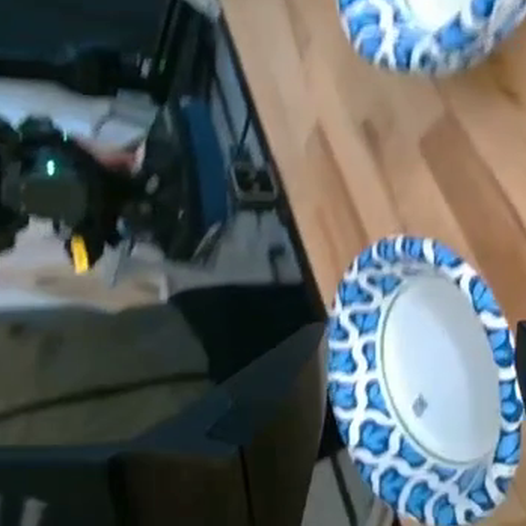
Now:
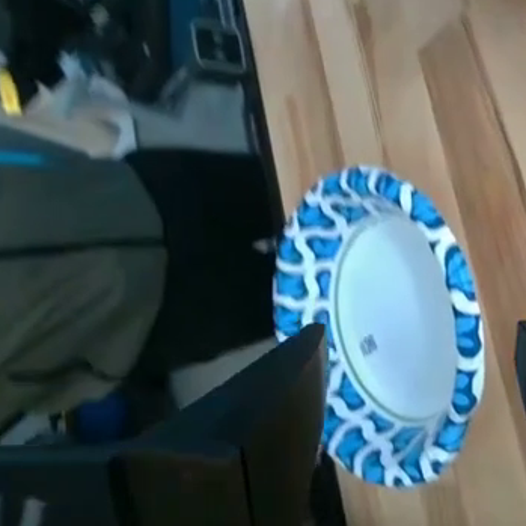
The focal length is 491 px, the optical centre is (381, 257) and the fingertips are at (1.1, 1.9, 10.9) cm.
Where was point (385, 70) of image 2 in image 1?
[392, 166]
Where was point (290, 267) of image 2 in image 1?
[338, 344]
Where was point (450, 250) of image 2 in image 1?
[473, 280]
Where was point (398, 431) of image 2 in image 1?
[461, 474]
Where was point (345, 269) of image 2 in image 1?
[387, 337]
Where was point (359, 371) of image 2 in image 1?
[415, 432]
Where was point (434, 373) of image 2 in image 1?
[483, 410]
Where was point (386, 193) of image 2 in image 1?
[411, 251]
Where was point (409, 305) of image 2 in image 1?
[449, 359]
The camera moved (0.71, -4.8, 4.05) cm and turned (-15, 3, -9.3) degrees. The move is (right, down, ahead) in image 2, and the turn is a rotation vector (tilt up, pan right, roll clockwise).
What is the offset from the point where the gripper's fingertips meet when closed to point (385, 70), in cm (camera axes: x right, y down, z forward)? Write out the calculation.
Same point in image 1: (392, 166)
Lens distortion: small
With the camera's turn undone = (392, 166) rotated by (15, -3, 9.3) degrees = (393, 25)
Disparity in y = 25 - 70 = -45 px
Pixels from centre = 25 - 257 = -232 px
Depth = (focal length * move down - pixels from centre * move ahead) / disparity = (491 * (-4.8) - (-232) * 4.05) / (-45) = (-2356.8 - (-939.6)) / (-45) = -1417.2 / (-45) = 31.5 cm
Right of the camera = (x - centre x) * depth / focal length = (385 - 381) * 31.5 / 491 = 0.3 cm
Down from the camera = (y - centre y) * depth / focal length = (70 - 257) * 31.5 / 491 = -12.0 cm
From the fingertips = (right, down, depth) - fingertips = (0.3, -12.0, 31.5) - (1.1, 1.9, 10.9) = (-0.8, -13.9, 20.6) cm
Is that point where the fingertips would close? no
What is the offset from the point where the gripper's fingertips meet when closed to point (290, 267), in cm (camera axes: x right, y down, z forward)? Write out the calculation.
Same point in image 1: (338, 344)
Lens distortion: small
With the camera's turn undone = (338, 344) rotated by (15, -3, 9.3) degrees = (309, 205)
Disparity in y = 205 - 267 = -62 px
Pixels from centre = 205 - 257 = -52 px
Depth = (focal length * move down - pixels from centre * move ahead) / disparity = (491 * (-4.8) - (-52) * 4.05) / (-62) = (-2356.8 - (-210.6)) / (-62) = -2146.2 / (-62) = 34.6 cm
Right of the camera = (x - centre x) * depth / focal length = (290 - 381) * 34.6 / 491 = -6.4 cm
Down from the camera = (y - centre y) * depth / focal length = (267 - 257) * 34.6 / 491 = 0.7 cm
From the fingertips = (right, down, depth) - fingertips = (-6.4, 0.7, 34.6) - (1.1, 1.9, 10.9) = (-7.5, -1.2, 23.7) cm
Is that point where the fingertips would close? no
